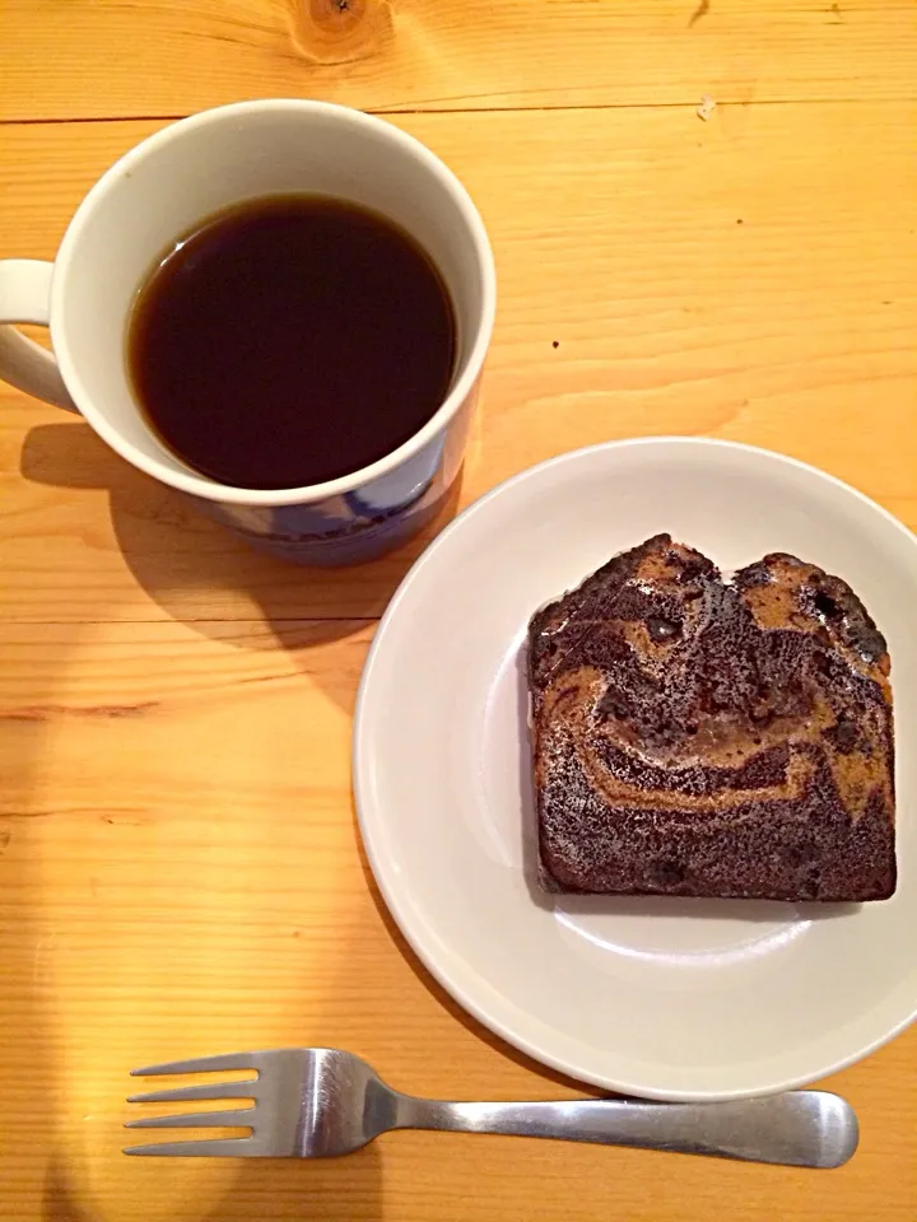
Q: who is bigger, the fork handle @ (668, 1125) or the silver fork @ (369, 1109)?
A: silver fork
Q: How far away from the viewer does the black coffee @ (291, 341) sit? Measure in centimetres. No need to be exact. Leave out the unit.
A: 26
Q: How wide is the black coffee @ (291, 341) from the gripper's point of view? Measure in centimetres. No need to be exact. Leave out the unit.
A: 7
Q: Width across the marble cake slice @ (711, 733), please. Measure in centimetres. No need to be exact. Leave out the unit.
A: 8
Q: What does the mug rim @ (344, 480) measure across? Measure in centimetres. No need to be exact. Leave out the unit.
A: 9
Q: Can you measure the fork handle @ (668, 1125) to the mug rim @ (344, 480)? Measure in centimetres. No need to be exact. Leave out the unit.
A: 17
